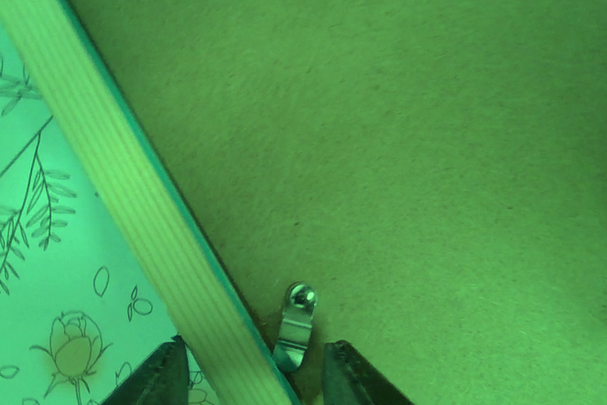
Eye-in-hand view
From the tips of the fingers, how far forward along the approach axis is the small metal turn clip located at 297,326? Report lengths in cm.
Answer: 1.3 cm
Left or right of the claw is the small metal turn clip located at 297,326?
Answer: Right
